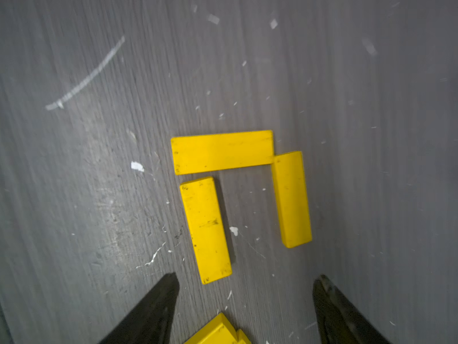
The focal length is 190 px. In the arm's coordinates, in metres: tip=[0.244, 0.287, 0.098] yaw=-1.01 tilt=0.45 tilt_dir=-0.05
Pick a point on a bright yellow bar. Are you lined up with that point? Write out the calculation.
Bright yellow bar: at (203, 153)
Spot straight below the gripper: (229, 220)
Offset right in the picture ≈ -0.023 m
Offset up in the picture ≈ 0.059 m
Picture right, in the arm's axes = (cos(yaw), sin(yaw)) = (cos(-1.01), sin(-1.01)) = (0.532, -0.847)
Picture up, in the arm's axes = (-sin(yaw), cos(yaw)) = (0.847, 0.532)
Move = offset right * picture right + offset up * picture up = -0.023 * (0.532, -0.847) + 0.059 * (0.847, 0.532) = (0.038, 0.051) m
New position = tip + move = (0.244, 0.287) + (0.038, 0.051) = (0.282, 0.338) m
Length of the move = sqrt(0.038^2 + 0.051^2) = 0.064 m
Lined up (within 0.02 m)? 0.064 >= 0.02, so no
